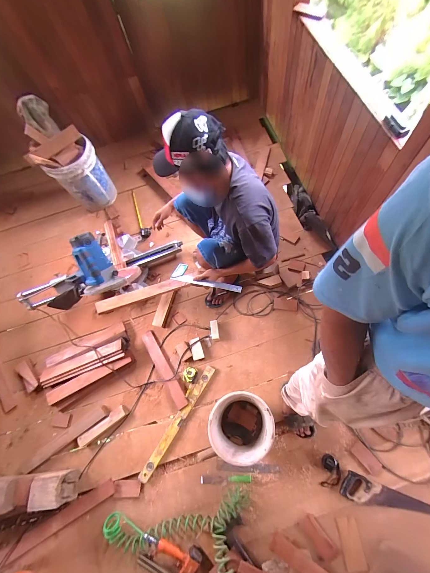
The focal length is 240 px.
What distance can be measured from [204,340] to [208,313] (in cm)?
15.9

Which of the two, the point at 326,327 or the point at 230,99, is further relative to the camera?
the point at 230,99

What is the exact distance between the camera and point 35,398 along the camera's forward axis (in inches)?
50.62

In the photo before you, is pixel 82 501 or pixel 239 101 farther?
pixel 239 101

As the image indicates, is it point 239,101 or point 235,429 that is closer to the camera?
point 235,429

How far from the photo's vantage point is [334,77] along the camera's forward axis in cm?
101.8

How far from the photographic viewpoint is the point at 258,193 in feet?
3.040

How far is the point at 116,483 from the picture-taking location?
1.118 metres

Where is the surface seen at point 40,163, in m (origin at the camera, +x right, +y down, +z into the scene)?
(-0.851, -0.596, 1.315)

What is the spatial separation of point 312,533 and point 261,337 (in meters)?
0.884

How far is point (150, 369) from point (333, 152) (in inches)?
58.14

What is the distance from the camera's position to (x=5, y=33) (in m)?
1.209

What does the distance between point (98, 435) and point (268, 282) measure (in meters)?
1.196

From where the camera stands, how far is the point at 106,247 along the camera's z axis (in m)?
1.468

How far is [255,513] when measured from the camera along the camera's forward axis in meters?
0.997

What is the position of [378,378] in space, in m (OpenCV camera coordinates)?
(0.315, 0.178, 0.429)

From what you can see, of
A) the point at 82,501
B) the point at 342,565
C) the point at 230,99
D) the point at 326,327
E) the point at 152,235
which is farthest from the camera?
the point at 230,99

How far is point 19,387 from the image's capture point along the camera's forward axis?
1311 mm

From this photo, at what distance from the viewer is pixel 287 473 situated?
3.385ft

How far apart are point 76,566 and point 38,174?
6.972ft

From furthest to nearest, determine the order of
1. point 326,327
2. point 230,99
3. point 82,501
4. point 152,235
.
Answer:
point 230,99 > point 152,235 > point 82,501 > point 326,327

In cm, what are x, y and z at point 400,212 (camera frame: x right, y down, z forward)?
(14.1, -5.5, 17.9)

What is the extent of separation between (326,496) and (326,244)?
4.252ft
